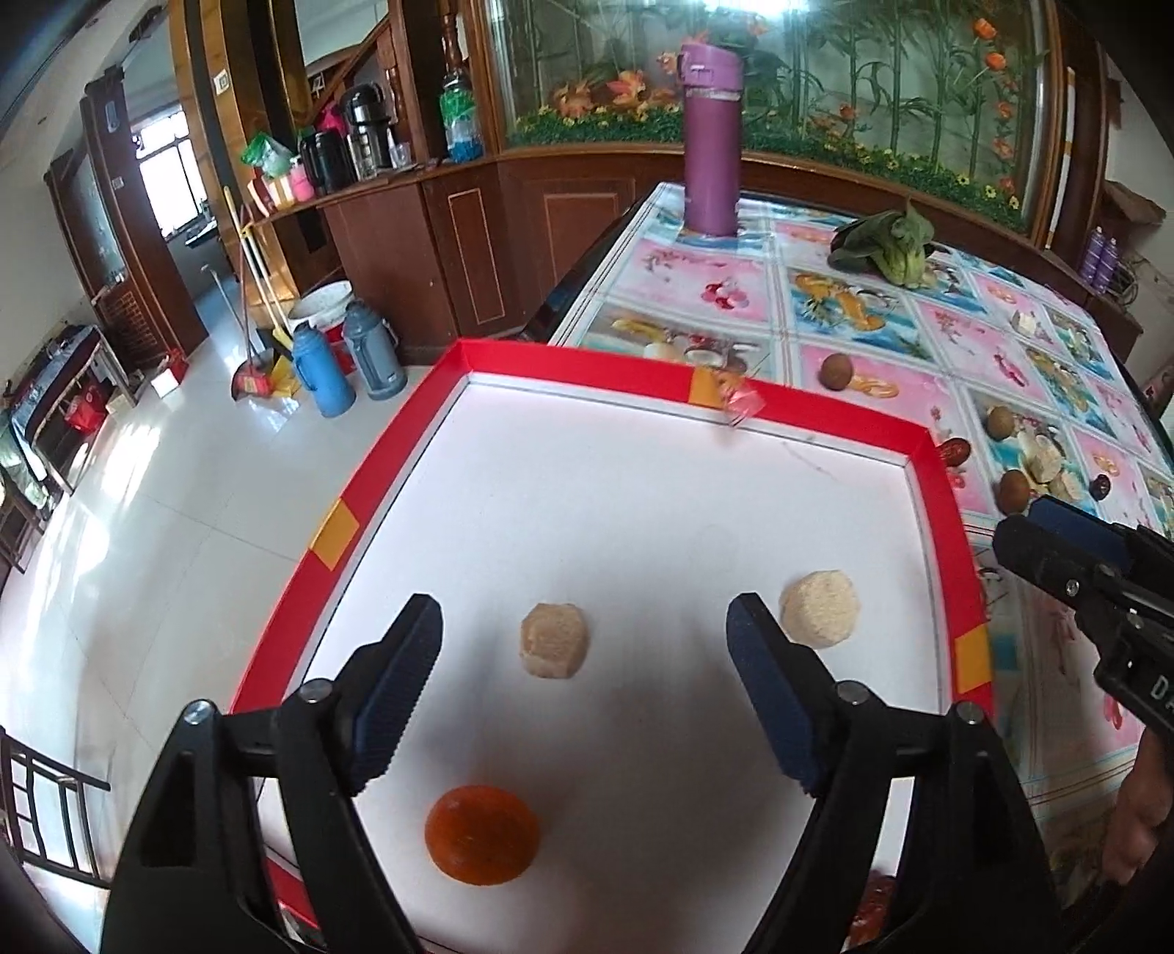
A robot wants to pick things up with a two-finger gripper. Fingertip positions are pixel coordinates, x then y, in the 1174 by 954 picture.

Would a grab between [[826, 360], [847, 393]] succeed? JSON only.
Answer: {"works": true}

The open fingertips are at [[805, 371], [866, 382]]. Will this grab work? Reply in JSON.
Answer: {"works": true}

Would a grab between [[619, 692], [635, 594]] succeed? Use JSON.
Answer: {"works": false, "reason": "misses"}

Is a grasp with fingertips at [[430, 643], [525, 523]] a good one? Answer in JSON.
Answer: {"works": false, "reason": "misses"}

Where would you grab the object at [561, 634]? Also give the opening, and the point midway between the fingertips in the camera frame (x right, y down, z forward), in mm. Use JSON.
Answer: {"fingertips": [[493, 646], [619, 646]], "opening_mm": 43, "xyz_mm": [-9, 56, 148]}

